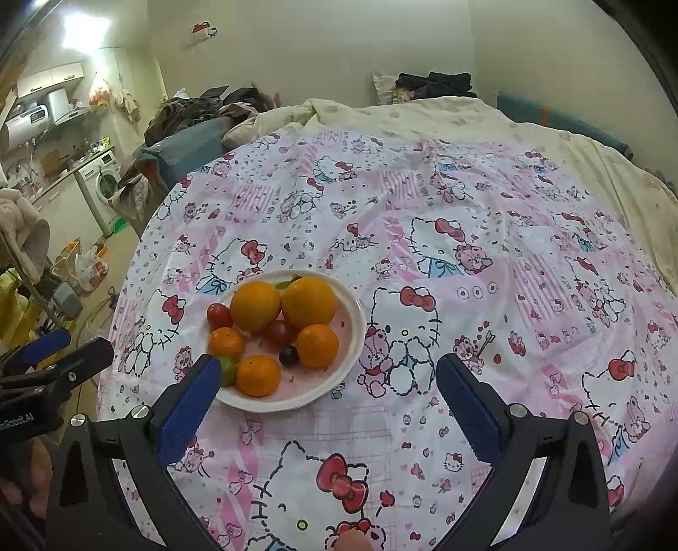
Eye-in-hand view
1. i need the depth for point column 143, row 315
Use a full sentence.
Judging by eye, point column 143, row 315 is 31.2 centimeters from the camera.
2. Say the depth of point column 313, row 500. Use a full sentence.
Measured from the camera, point column 313, row 500 is 15.9 centimeters away.
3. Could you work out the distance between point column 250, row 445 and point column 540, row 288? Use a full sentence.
The actual distance between point column 250, row 445 and point column 540, row 288 is close to 38.6 centimeters.
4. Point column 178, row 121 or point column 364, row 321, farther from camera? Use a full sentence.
In this photo, of point column 178, row 121 and point column 364, row 321, the more distant one is point column 178, row 121.
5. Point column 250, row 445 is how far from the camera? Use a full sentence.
The depth at point column 250, row 445 is 20.5 centimeters.
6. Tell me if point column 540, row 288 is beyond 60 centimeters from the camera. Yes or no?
No
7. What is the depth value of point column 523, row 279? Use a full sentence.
From the viewpoint of this photo, point column 523, row 279 is 27.9 centimeters away.
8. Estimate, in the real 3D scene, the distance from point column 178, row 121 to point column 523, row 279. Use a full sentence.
A straight line from point column 178, row 121 to point column 523, row 279 would be 108.4 centimeters long.
